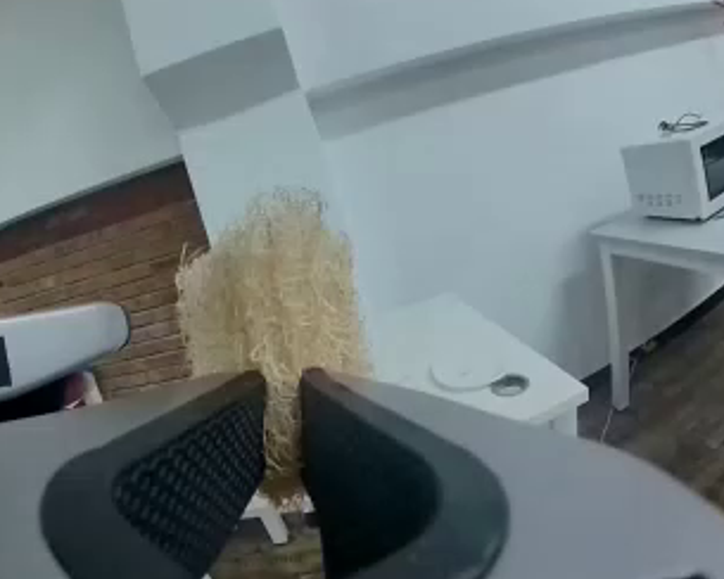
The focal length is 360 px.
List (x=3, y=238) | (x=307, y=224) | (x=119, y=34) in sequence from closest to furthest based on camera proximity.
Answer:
(x=307, y=224) < (x=119, y=34) < (x=3, y=238)

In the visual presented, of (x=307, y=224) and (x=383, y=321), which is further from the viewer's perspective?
(x=383, y=321)

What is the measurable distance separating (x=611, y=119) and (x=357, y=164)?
1.045 m

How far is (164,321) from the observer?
1173mm

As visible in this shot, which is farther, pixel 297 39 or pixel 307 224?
pixel 297 39

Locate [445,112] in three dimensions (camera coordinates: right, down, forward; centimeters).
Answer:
(30.1, -57.8, 111.9)

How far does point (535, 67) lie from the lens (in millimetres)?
1124

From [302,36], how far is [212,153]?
0.443m

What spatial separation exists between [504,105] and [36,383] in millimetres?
1388

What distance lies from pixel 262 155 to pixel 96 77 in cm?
63.1

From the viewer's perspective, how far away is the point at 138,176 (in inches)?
40.16

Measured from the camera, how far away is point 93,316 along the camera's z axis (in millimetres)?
133

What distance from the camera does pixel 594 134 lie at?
48.03 inches

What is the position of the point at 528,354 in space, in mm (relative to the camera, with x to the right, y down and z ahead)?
(313, 130, 690)

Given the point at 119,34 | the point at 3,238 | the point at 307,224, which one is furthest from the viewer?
the point at 3,238

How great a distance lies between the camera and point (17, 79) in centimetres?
72.1

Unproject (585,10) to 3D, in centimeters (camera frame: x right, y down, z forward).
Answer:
(84.9, -89.9, 95.7)

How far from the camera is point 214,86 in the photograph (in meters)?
0.778

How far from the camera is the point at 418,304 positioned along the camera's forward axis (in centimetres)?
106.5

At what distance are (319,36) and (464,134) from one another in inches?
23.02

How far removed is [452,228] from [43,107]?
146.2 cm

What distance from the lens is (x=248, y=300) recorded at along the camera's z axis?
0.352 ft

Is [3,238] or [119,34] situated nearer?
[119,34]
